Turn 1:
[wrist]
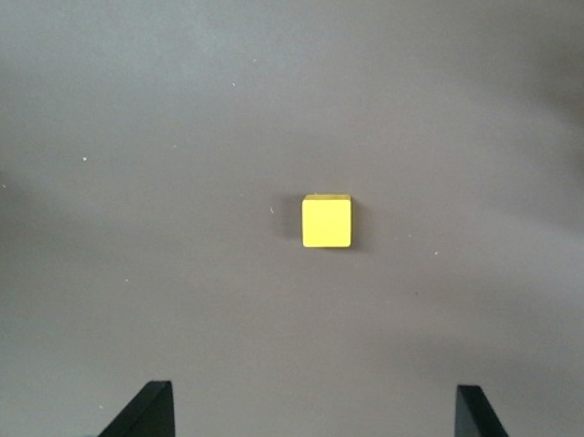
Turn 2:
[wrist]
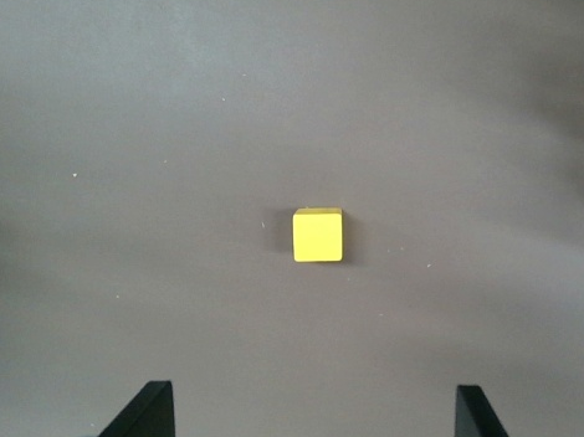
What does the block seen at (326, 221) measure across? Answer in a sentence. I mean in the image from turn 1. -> Side to side, the width of the block seen at (326, 221) is about 54 millimetres.
